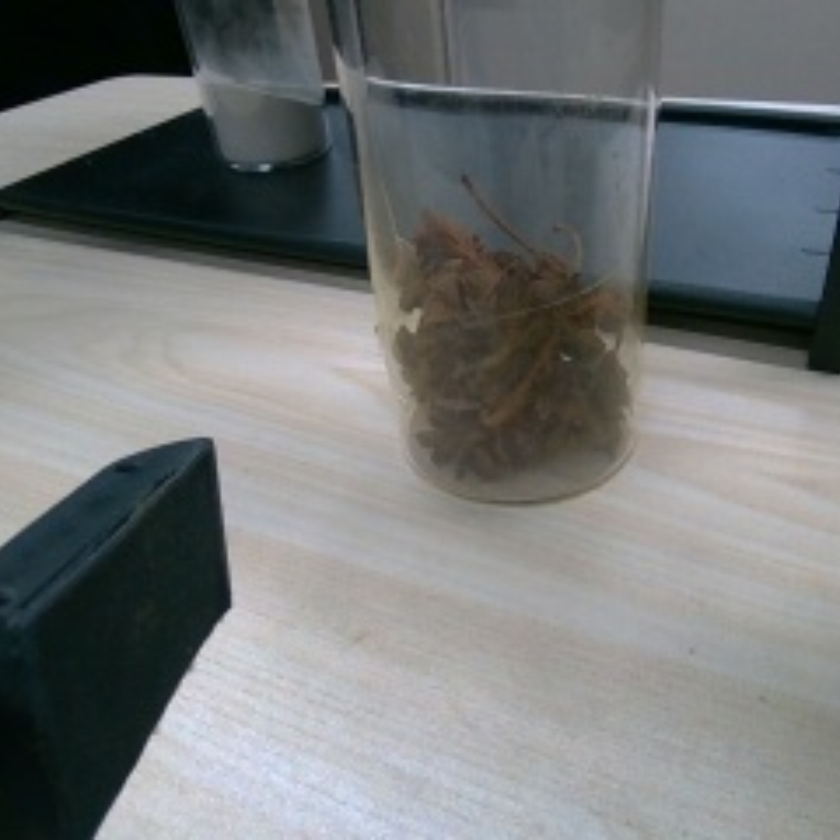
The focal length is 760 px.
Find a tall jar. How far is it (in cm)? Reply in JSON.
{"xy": [498, 92], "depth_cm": 13.6}
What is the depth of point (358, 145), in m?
0.154
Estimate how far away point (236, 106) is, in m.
0.358
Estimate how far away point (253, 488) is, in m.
0.199
